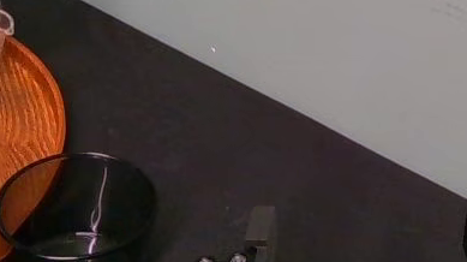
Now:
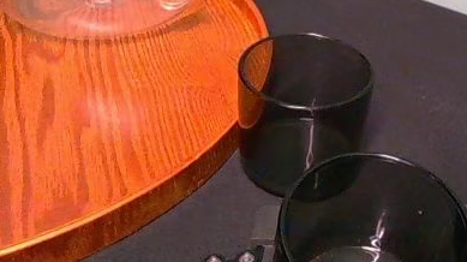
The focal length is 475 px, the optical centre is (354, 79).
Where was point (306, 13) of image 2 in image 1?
[123, 97]
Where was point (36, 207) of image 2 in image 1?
out of view
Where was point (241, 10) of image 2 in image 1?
[43, 91]
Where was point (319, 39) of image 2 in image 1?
[104, 159]
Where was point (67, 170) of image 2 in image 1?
out of view
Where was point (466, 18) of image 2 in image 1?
[292, 113]
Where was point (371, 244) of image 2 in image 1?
out of view
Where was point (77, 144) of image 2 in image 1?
out of view
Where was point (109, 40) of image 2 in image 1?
out of view
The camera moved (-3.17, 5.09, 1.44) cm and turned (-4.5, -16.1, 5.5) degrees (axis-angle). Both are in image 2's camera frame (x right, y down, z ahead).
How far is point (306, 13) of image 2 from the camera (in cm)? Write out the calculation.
Match in image 1: (123, 97)
Lens distortion: small
Without the rotation = (123, 97) rotated by (4.5, 16.1, -5.5) degrees = (272, 74)
Disparity in y = 74 - 13 = 61 px
Pixels from centre = 74 - 79 = -5 px
Depth = (focal length × move down - pixels from centre × move ahead) / disparity = (475 × 5.09 - (-5) × 1.44) / 61 = (2417.75 - (-7.2)) / 61 = 2424.95 / 61 = 39.8 cm
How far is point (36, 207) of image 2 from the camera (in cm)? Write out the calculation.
Match in image 1: out of view, so can't triangulate
Depth by eye ≈ 20.7 cm
